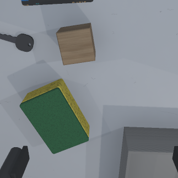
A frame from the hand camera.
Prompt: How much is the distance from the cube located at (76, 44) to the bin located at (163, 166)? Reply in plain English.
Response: It's about 25.3 centimeters.

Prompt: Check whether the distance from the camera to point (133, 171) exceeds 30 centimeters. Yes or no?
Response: yes

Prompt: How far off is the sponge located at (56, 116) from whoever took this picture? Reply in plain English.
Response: Maybe 29.6 centimeters.

